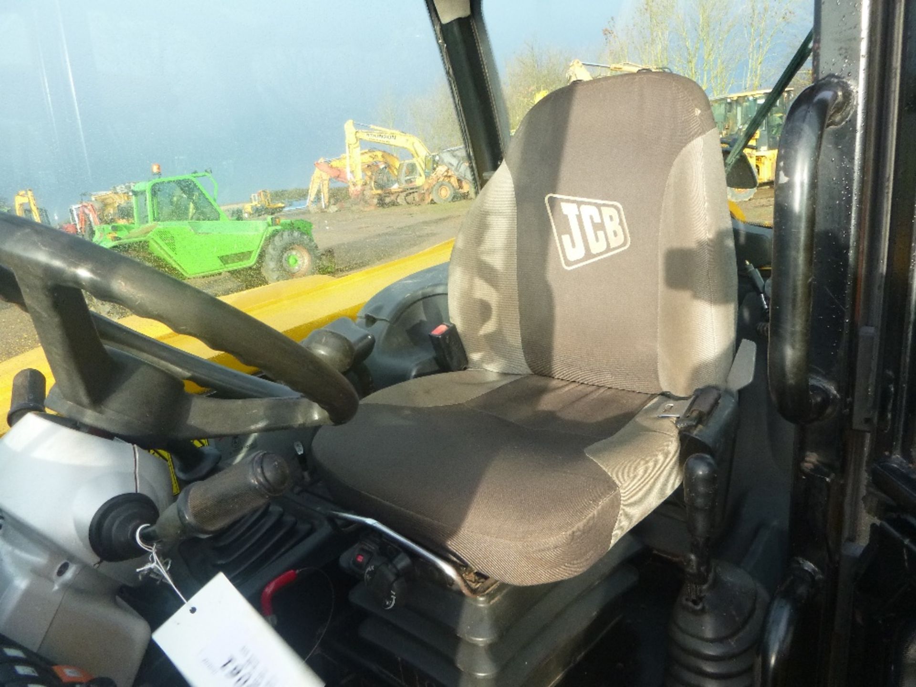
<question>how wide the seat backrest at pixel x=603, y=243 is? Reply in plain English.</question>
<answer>About 0.49 metres across.</answer>
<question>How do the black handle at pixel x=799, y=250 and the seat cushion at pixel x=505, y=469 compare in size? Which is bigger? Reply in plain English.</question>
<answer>The seat cushion, I'd say.</answer>
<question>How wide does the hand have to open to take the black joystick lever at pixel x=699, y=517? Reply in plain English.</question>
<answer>0.03 metres</answer>
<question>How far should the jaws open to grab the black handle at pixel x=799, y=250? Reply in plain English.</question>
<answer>I'd say 0.04 metres.</answer>
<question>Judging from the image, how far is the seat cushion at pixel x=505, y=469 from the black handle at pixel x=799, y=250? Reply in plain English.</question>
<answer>It comes to 0.46 metres.</answer>
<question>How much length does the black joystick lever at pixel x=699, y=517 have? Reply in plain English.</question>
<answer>Maybe 0.18 metres.</answer>
